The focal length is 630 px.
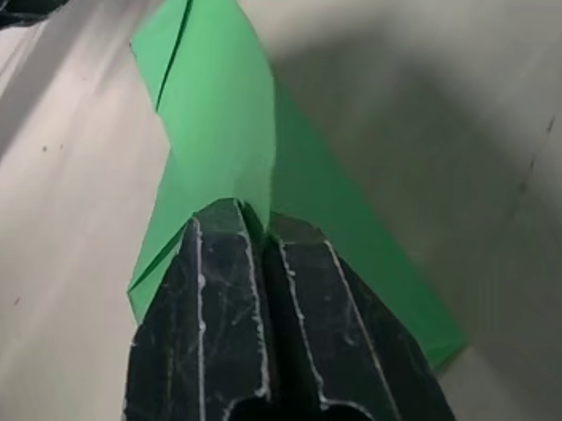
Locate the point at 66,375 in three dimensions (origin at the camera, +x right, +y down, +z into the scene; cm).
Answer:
(-6.6, 5.1, 19.1)

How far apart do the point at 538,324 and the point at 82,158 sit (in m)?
0.187

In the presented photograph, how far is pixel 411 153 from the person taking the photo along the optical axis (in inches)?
5.07

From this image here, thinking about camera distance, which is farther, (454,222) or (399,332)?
(454,222)

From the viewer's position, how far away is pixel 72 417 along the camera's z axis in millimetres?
181

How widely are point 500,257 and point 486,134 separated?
23 mm

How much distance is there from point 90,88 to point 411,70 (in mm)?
168

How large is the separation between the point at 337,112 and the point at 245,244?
7.7cm

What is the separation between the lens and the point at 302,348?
65 millimetres

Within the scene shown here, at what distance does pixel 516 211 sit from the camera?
110 mm

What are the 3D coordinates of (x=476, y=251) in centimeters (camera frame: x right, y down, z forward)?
(3.3, 0.7, 11.3)

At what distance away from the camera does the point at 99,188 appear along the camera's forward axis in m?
0.222

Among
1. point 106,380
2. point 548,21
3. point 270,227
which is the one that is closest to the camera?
point 270,227

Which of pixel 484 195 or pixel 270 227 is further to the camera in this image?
pixel 484 195

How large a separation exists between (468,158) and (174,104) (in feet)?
0.247

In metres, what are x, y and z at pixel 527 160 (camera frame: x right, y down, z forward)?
(0.042, -0.009, 0.111)

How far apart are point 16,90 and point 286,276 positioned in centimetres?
29.9

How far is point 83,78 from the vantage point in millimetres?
268

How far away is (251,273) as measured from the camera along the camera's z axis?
72 mm

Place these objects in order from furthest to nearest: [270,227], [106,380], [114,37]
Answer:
[114,37]
[106,380]
[270,227]

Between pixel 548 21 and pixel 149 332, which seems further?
pixel 548 21

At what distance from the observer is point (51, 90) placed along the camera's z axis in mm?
290

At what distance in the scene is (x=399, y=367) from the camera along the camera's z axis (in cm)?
6.7
